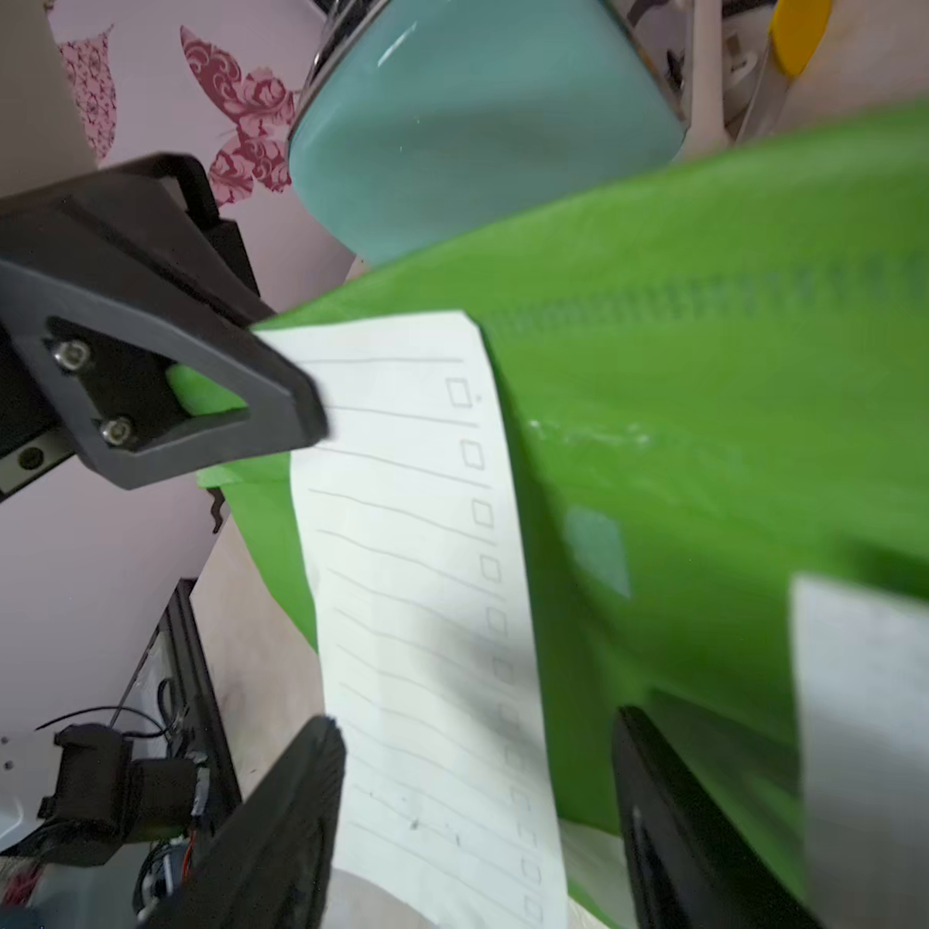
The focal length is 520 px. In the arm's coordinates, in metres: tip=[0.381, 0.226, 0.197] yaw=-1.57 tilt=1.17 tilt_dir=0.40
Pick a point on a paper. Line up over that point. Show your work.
Paper: at (403, 488)
Where the gripper would land: (525, 751)
Gap right in the picture ≈ -0.001 m
Gap up in the picture ≈ 0.041 m
Picture right, in the arm's axes = (cos(yaw), sin(yaw)) = (cos(-1.57), sin(-1.57)) = (0.001, -1.000)
Picture up, in the arm's axes = (-sin(yaw), cos(yaw)) = (1.000, 0.001)
Move = gap right × picture right + gap up × picture up = -0.001 × (0.001, -1.000) + 0.041 × (1.000, 0.001) = (0.041, 0.001) m
Goal = tip + move = (0.381, 0.226) + (0.041, 0.001) = (0.422, 0.227) m
Distance to move = √(0.041² + 0.001²) = 0.041 m
Lined up to begin with (within 0.02 m)? 0.041 ≥ 0.02, so no
